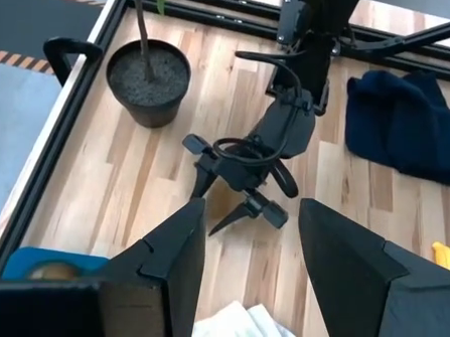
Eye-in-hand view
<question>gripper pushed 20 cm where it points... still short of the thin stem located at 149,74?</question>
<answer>Yes.</answer>
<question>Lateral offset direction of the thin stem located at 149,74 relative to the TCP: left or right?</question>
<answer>Left.</answer>
